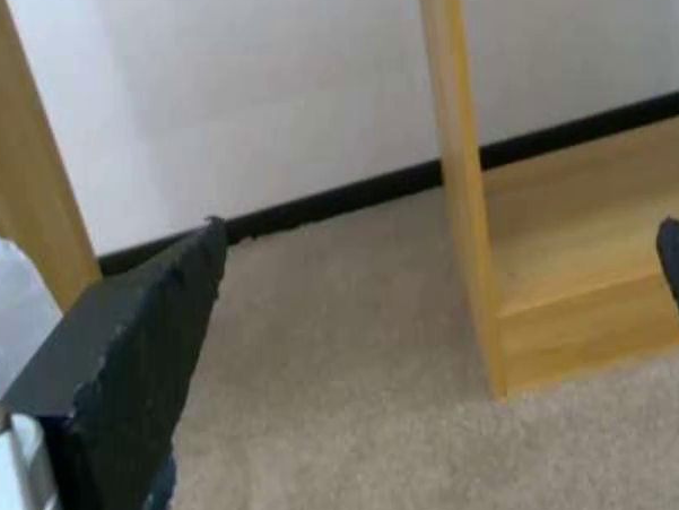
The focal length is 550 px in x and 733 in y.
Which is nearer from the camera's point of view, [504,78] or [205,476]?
[205,476]

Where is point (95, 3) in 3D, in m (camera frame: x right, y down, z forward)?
(-0.481, -0.375, 1.144)

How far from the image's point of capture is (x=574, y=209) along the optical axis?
0.743 metres

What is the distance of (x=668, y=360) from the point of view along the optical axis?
607mm

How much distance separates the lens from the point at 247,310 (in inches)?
39.94

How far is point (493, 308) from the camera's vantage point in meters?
0.613

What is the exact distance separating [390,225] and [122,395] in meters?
1.027

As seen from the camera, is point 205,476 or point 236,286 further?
point 236,286

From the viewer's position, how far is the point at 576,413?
1.951 ft

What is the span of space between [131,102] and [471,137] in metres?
0.872

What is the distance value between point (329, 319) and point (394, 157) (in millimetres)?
392

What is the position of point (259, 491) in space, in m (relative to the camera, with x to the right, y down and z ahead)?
(-0.092, 0.209, 0.665)

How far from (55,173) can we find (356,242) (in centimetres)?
52.2

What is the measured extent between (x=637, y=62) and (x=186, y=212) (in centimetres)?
100.2

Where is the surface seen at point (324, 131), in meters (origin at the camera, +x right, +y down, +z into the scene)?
(-0.027, -0.197, 1.183)

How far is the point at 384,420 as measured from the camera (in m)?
0.690

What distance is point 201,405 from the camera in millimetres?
831

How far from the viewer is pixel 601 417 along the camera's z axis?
58.0 centimetres

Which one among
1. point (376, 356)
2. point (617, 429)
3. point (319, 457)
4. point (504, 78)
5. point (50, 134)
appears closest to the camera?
point (617, 429)

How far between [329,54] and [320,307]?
1.379 ft

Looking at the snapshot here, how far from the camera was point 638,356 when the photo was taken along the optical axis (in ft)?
2.034

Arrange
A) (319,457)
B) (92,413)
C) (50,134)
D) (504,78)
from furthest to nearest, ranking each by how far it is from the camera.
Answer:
(504,78), (50,134), (319,457), (92,413)

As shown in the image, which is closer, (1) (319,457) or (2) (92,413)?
(2) (92,413)
